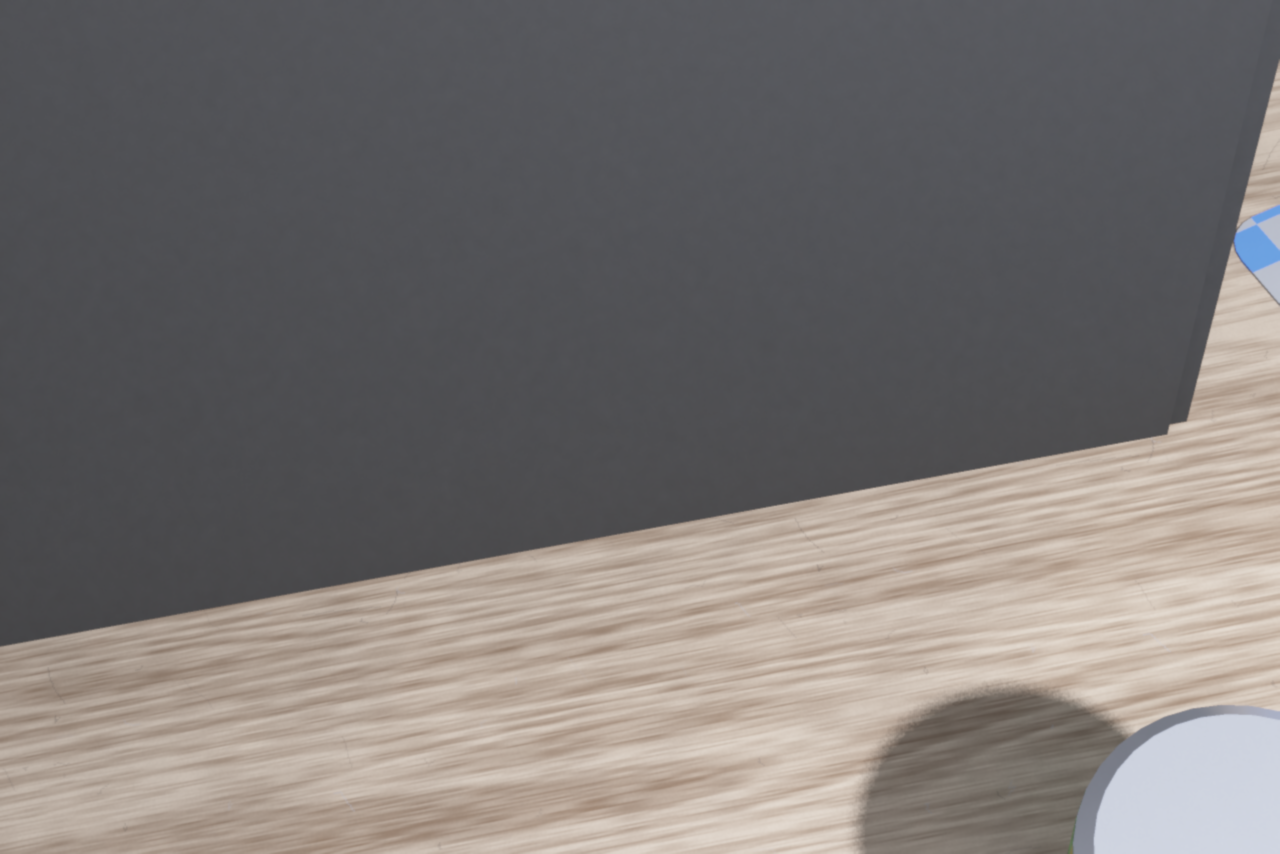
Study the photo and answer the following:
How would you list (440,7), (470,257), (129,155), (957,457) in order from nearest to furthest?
(440,7) < (129,155) < (470,257) < (957,457)

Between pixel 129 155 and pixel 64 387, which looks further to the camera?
pixel 64 387

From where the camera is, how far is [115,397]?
0.44 metres

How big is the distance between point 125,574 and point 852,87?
28.1cm

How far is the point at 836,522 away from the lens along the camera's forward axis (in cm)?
52.9

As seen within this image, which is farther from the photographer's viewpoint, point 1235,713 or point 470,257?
point 470,257

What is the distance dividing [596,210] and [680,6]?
66 millimetres

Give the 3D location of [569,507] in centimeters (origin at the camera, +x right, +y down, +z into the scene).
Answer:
(-2.2, 2.5, 52.0)

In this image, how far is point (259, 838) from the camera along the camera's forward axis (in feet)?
1.63

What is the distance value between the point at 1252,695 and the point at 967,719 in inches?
3.24

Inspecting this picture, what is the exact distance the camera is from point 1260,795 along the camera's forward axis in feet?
1.16

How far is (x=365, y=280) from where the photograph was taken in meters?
0.42

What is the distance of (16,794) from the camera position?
0.52m

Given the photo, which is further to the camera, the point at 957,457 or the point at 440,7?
the point at 957,457

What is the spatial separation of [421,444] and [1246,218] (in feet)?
0.98

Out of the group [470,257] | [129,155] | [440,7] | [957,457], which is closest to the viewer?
[440,7]

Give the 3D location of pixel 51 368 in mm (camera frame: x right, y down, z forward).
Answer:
(-154, -15, 430)

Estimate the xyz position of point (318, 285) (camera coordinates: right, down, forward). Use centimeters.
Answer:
(-8.1, -3.6, 41.6)

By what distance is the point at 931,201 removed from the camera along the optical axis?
42.0 cm

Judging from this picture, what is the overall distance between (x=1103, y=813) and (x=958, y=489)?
18.5 centimetres

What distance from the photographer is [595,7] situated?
0.35 m

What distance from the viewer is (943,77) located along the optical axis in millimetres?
384

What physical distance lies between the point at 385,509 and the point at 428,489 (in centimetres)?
1.7
